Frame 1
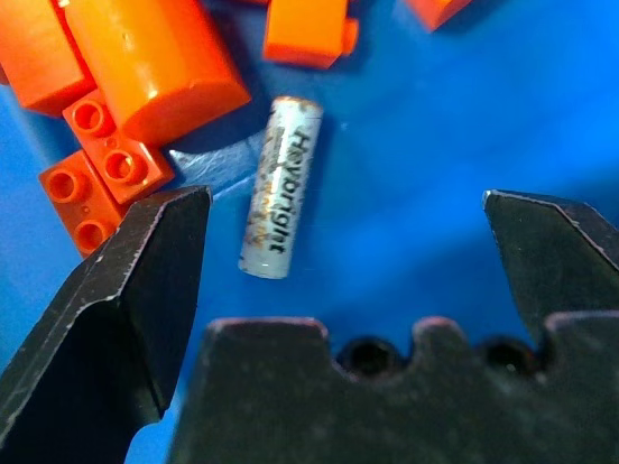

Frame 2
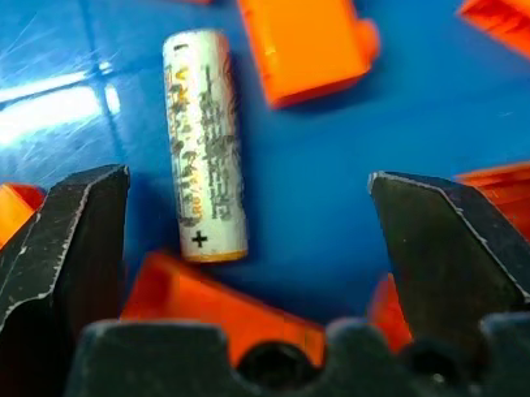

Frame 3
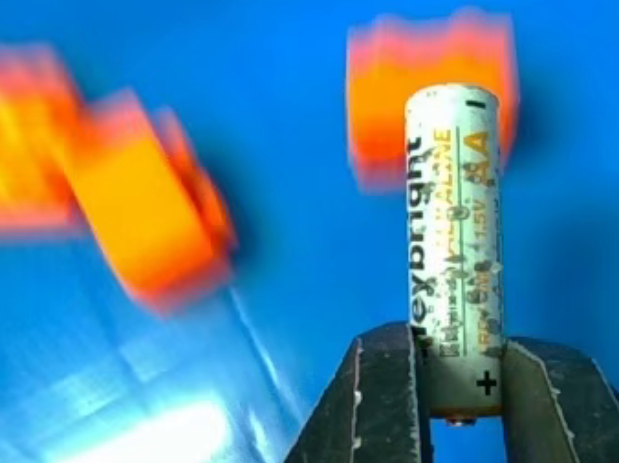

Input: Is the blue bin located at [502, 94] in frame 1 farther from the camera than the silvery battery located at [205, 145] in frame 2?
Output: yes
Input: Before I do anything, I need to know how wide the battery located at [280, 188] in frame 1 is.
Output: ~1.3cm
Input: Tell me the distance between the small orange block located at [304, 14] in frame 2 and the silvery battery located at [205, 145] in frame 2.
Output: ~3.2cm
